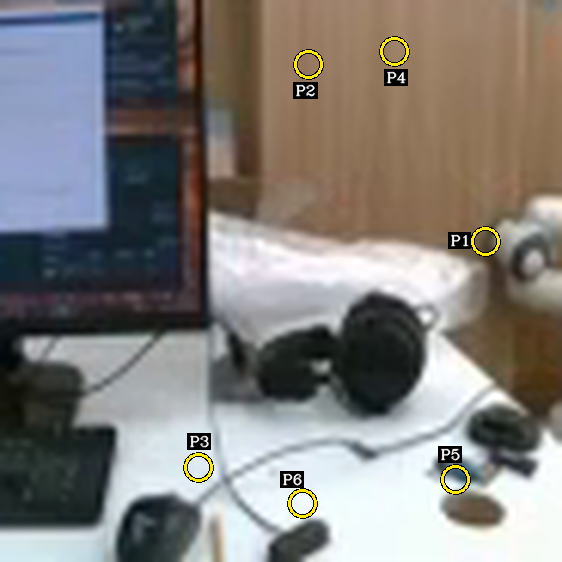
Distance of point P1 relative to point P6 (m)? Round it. Best guess: 2.0m.
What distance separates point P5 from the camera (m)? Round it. Approximately 0.9m.
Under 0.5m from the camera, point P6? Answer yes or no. no
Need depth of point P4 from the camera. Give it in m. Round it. Looks like 2.5m.
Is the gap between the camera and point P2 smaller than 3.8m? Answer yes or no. yes
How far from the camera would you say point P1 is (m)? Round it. It's about 2.7m away.
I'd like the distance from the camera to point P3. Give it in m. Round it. Looks like 0.9m.
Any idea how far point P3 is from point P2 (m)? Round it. Somewhere around 1.7m.
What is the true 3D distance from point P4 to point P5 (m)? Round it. I'd say 1.7m.
